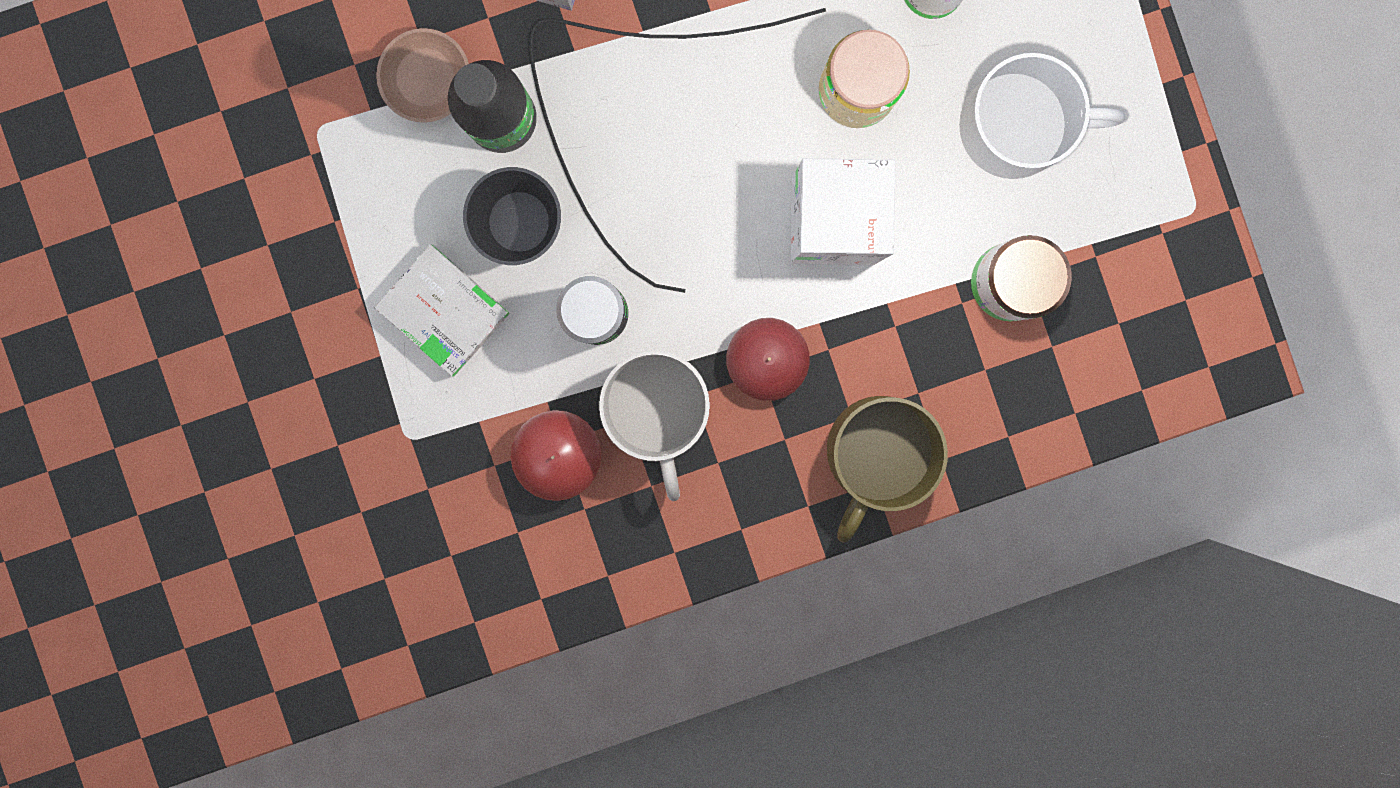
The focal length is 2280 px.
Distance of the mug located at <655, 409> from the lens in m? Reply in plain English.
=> It's 1.92 meters away.
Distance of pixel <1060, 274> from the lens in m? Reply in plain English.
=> It's 1.80 meters away.
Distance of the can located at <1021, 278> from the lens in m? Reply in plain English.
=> It's 1.80 meters away.
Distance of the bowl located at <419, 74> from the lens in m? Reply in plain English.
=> It's 1.92 meters away.
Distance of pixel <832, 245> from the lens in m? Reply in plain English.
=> It's 1.73 meters away.
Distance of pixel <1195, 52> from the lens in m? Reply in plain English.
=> It's 2.60 meters away.
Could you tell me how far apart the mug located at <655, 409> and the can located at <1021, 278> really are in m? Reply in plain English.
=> Somewhere around 0.33 meters.
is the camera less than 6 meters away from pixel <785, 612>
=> yep
